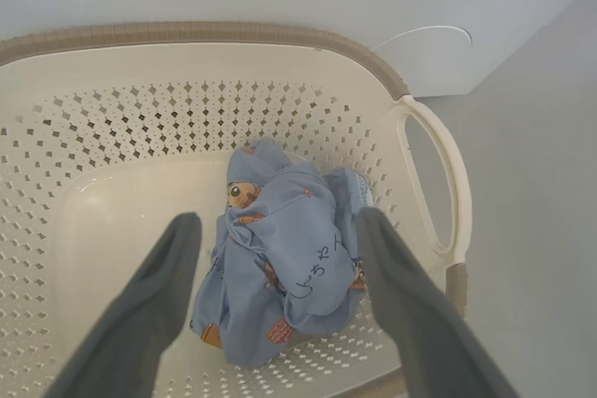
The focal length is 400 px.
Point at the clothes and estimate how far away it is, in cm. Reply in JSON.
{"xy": [283, 257], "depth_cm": 25.4}
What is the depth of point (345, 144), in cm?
32.6
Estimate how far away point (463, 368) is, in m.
0.060
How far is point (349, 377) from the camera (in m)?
0.223
